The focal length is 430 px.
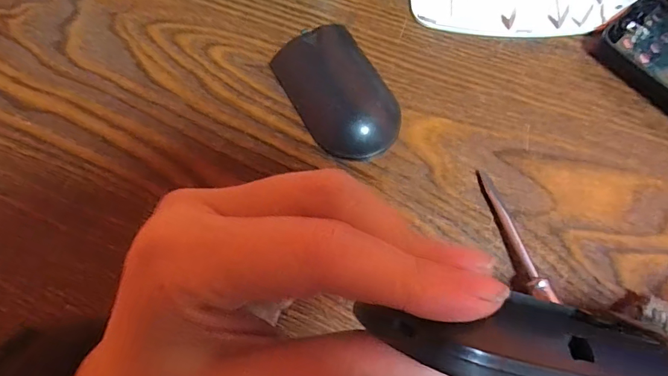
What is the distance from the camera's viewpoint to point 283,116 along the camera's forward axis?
0.762 feet

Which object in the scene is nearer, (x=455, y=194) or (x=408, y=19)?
(x=455, y=194)

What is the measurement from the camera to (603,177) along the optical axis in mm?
219

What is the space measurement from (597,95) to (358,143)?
0.13 m

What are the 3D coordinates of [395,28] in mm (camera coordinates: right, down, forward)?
(36, -93, 249)

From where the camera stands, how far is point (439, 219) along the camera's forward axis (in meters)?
0.21

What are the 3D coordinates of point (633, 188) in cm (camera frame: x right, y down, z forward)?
(15.1, 0.0, 21.6)

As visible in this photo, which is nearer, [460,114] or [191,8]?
[460,114]

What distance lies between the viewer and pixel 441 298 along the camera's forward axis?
0.292 ft

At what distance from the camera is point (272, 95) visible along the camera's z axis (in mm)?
236

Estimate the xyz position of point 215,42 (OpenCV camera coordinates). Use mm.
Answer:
(-68, -84, 247)

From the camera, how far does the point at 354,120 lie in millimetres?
230

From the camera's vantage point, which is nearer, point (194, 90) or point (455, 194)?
point (455, 194)

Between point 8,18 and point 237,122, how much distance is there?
0.498 ft

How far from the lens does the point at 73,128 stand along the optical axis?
0.23 m

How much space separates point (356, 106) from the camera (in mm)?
231

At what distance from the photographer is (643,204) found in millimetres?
213

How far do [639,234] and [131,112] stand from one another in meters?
0.27

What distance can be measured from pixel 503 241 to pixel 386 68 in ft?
0.36

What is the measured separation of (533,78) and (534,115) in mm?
23

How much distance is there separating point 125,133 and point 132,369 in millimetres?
157
